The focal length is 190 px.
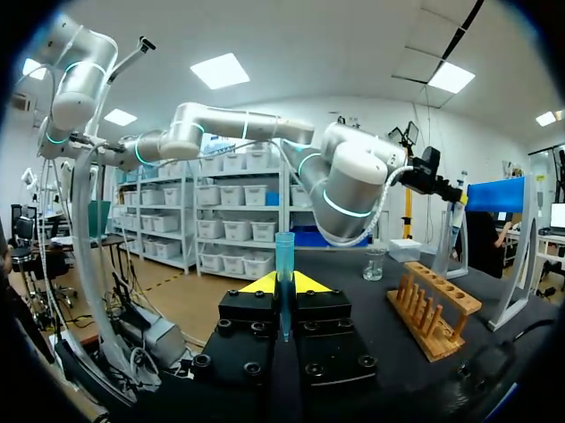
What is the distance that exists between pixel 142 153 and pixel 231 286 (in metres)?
1.88

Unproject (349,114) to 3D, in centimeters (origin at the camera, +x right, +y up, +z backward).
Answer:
(97.2, 139.5, -234.3)

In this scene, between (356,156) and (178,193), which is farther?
(178,193)

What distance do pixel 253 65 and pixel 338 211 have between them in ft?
7.64

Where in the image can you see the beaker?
[374,263]

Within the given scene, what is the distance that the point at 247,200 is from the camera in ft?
7.16

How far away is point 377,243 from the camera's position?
75.43 inches

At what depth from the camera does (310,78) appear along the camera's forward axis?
2.01m

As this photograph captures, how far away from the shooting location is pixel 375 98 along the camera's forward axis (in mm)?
2243

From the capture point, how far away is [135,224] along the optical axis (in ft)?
8.61

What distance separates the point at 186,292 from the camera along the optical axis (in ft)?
5.82

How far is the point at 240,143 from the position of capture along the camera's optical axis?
2.70m

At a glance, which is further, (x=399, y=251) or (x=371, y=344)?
(x=399, y=251)

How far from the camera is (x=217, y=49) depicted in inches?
55.30

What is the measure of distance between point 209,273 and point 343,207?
2.51 meters

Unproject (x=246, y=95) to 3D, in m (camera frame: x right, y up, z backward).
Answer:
(-0.564, 1.777, -2.455)

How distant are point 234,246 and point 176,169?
1.39 metres

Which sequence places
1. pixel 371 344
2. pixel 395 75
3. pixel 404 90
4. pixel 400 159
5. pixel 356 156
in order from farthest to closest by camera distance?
pixel 404 90, pixel 395 75, pixel 400 159, pixel 356 156, pixel 371 344
